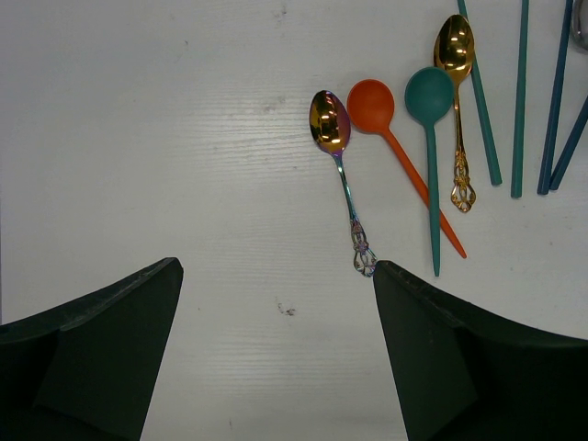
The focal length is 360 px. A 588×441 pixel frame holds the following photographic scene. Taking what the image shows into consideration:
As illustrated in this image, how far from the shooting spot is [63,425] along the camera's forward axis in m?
0.075

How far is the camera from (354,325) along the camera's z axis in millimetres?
315

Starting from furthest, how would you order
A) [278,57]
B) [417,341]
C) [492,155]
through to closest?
[278,57] > [492,155] > [417,341]

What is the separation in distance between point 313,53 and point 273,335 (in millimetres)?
256

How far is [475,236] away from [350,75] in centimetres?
17.9

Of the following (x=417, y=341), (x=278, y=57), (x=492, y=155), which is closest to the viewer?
(x=417, y=341)

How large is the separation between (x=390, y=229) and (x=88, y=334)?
0.269 metres

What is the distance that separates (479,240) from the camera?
30.8 cm

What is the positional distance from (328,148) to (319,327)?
0.157m

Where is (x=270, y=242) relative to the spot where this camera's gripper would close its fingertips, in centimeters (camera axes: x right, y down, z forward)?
(-1.2, -0.3, 17.3)

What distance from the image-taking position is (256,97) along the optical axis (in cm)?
32.6

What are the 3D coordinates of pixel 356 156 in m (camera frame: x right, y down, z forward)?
(0.058, -0.062, 0.318)

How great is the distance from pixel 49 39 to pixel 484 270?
0.458 metres

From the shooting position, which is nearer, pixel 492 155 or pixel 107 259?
pixel 492 155

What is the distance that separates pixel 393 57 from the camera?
0.316m

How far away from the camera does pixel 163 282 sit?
5.14 inches

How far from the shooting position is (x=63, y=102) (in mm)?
341

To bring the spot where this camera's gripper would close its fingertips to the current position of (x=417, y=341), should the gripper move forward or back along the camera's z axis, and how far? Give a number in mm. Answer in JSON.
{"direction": "back", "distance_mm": 49}

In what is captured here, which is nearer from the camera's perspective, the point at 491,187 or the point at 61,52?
the point at 491,187

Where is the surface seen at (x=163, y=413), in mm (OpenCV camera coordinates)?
(-118, 173, 328)

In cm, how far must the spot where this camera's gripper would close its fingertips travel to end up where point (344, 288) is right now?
17.9

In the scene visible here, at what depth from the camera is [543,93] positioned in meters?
0.305

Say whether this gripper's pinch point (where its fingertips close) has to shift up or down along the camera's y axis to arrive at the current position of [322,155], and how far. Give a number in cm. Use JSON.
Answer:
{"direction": "up", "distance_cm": 8.0}

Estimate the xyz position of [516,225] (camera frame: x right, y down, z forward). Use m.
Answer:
(0.194, -0.001, 0.305)

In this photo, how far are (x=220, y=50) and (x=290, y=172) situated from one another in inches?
5.17

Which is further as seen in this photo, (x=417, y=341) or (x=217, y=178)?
(x=217, y=178)

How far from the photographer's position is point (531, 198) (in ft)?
1.000
